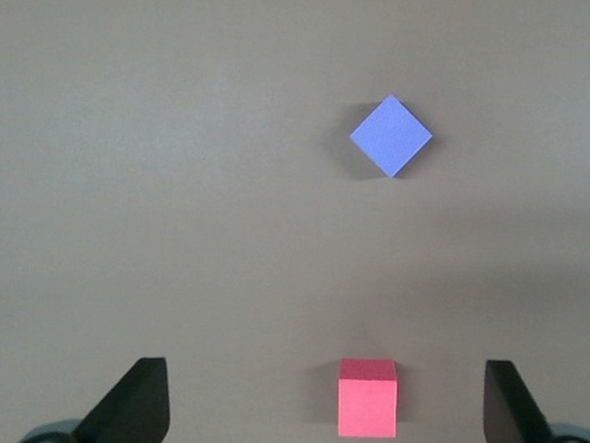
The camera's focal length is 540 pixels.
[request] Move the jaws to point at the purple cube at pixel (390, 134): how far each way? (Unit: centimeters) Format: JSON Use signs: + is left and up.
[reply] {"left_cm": -4.1, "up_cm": 8.3}
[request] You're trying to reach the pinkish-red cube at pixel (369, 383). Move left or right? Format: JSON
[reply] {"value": "right"}
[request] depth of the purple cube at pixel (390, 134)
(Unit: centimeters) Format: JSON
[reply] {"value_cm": 54.5}
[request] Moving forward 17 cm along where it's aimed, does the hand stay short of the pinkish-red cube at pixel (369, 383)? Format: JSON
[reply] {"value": true}
